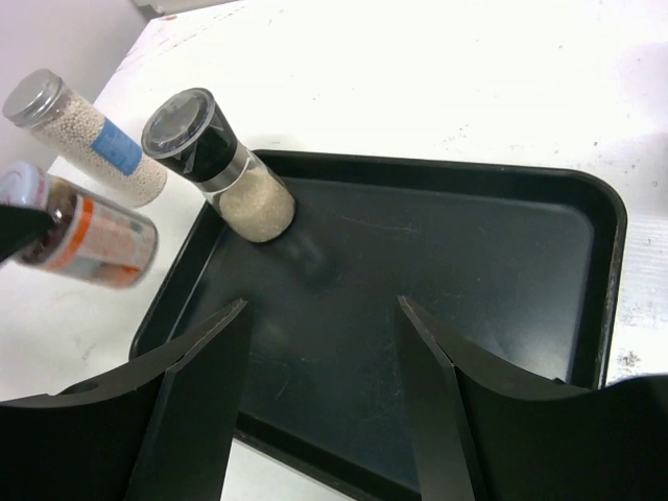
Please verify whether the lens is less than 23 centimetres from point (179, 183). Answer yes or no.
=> No
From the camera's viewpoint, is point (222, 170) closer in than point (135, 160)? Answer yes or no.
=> Yes
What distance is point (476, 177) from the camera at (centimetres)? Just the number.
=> 30.9
